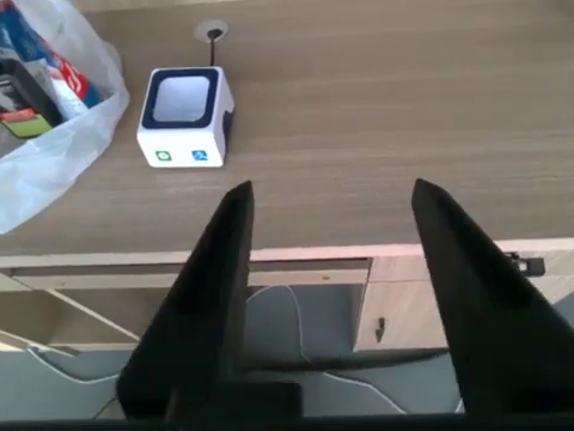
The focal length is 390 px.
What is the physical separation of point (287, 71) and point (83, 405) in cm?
97.2

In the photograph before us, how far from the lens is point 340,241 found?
432 mm

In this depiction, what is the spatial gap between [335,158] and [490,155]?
0.193 meters

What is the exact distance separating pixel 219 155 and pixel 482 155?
1.071ft

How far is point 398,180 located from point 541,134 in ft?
0.660

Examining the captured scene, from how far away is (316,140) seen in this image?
1.668ft

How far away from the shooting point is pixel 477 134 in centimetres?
49.5

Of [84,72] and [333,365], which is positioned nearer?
[84,72]

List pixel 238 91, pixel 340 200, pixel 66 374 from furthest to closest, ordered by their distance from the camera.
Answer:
pixel 66 374
pixel 238 91
pixel 340 200

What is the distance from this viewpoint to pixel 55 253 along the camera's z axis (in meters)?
0.451

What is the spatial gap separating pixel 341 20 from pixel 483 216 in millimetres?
403

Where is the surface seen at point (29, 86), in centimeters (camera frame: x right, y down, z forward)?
(-31.5, -15.8, 48.5)

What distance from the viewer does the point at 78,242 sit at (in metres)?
0.453

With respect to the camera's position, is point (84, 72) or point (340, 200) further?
point (84, 72)

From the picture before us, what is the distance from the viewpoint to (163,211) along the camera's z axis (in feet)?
1.532

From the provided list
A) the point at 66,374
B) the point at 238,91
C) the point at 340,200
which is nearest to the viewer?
the point at 340,200

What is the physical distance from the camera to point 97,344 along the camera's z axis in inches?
42.51

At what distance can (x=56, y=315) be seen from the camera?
1039mm

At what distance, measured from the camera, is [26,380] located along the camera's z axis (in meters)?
1.056

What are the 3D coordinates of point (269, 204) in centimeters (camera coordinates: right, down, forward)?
(-2.0, -1.3, 46.2)

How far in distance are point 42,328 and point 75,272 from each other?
1.983 ft

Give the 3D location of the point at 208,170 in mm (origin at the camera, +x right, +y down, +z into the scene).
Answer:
(-98, -57, 495)

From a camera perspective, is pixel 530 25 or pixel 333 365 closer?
pixel 530 25
